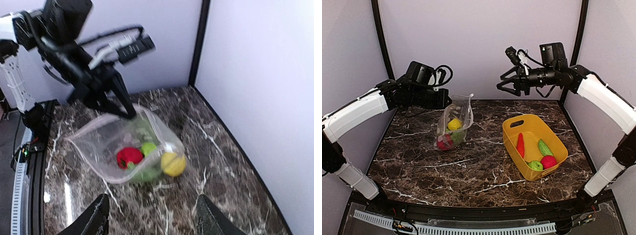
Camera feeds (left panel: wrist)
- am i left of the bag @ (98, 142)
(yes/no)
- No.
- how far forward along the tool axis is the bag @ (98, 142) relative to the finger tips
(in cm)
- The bag @ (98, 142): 19.8 centimeters.
